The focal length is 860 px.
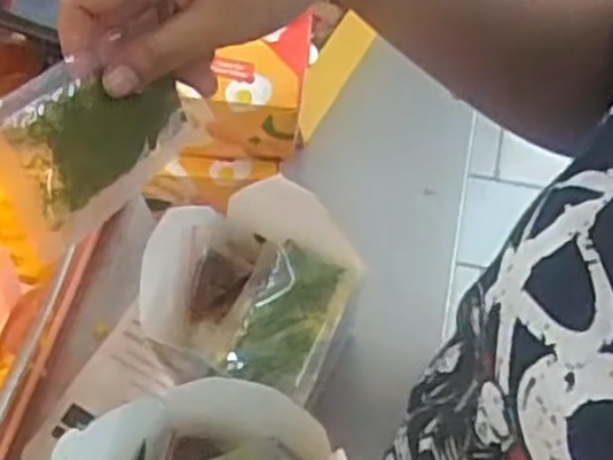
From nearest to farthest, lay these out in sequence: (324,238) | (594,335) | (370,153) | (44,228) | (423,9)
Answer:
1. (594,335)
2. (44,228)
3. (423,9)
4. (324,238)
5. (370,153)

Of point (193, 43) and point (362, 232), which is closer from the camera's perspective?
point (193, 43)

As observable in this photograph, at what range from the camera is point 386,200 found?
2.189 ft

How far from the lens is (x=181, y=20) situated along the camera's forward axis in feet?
1.107

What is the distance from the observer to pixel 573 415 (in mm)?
257

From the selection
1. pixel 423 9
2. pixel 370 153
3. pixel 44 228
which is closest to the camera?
pixel 44 228

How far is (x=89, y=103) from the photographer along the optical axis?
340mm

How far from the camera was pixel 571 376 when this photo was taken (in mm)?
257

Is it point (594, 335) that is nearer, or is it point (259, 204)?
point (594, 335)

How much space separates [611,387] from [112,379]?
1.309ft

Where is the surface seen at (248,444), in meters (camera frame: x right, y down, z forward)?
(-0.034, 0.121, 0.506)

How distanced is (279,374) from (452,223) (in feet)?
0.738

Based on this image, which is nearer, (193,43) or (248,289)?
(193,43)

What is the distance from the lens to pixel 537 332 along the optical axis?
10.53 inches

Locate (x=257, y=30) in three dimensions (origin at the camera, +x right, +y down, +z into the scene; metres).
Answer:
(-0.020, -0.082, 0.348)

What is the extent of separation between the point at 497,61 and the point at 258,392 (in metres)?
0.207

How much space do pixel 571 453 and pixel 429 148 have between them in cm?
40.3

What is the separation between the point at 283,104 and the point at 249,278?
111 mm

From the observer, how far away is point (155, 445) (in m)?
0.505

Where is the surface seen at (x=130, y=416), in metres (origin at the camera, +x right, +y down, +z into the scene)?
(-0.096, 0.101, 0.476)

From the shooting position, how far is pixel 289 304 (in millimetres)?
534

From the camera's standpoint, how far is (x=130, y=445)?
1.607 feet

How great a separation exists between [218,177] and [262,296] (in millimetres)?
105
